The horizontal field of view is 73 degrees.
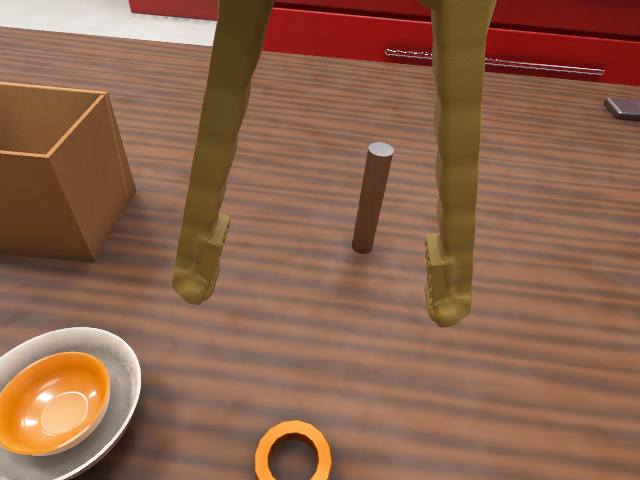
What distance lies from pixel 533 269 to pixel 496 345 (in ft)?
0.407

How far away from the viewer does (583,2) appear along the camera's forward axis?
63.60 inches

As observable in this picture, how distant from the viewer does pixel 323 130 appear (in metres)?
0.668

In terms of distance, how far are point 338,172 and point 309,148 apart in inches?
2.70

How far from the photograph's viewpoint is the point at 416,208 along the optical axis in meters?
0.549

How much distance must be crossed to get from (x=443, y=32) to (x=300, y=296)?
13.72 inches

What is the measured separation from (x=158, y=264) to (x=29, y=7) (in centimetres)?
432.0

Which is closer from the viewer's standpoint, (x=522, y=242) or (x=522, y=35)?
(x=522, y=242)

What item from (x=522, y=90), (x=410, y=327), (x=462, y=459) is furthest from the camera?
(x=522, y=90)

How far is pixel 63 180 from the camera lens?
382 millimetres

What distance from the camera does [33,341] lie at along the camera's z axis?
0.341 meters

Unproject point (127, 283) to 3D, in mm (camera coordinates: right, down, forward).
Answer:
(-193, 44, 434)

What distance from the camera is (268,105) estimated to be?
712 mm

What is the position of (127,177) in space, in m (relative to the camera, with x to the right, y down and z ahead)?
(-0.226, -0.073, 0.507)

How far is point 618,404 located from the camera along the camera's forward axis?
37.7 cm

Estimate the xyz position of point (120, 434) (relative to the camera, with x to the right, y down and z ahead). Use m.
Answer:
(-0.138, 0.135, 0.299)

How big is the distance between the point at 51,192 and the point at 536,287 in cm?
49.0

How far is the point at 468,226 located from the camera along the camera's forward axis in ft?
0.510

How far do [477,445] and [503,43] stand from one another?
179.3 cm

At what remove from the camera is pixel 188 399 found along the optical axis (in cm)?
35.5

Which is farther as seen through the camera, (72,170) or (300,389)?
(72,170)

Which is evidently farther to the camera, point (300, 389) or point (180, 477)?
point (300, 389)

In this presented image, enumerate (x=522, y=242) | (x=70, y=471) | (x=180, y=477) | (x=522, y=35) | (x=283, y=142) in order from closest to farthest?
1. (x=70, y=471)
2. (x=180, y=477)
3. (x=522, y=242)
4. (x=283, y=142)
5. (x=522, y=35)
